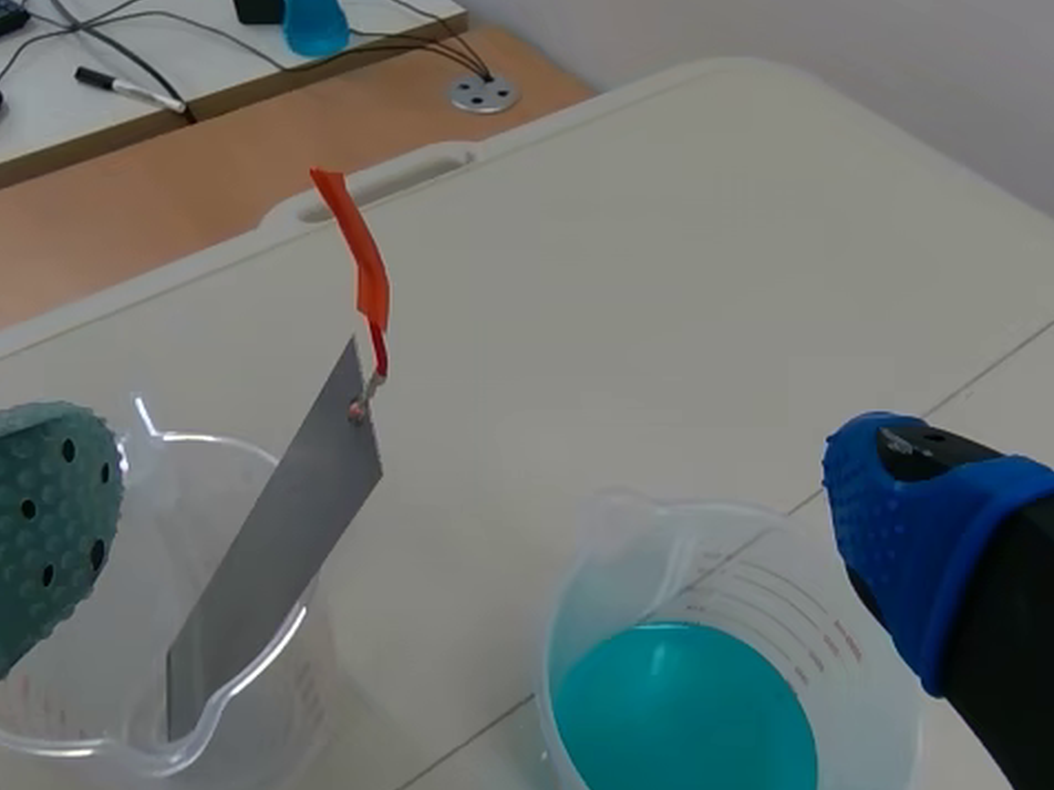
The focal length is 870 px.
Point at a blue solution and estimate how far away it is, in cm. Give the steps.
Location: (315, 27)
Edge pixels: (284, 9), (342, 9)
Span in pixels = 342 - 284 = 58 px
Actual span ~ 5.9 cm
Depth = focal length * actual span / span in pixels = 870 * 5.9 / 58 = 88.5 cm
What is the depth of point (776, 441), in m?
0.364
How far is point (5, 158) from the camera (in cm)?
78.7
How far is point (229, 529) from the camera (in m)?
0.261
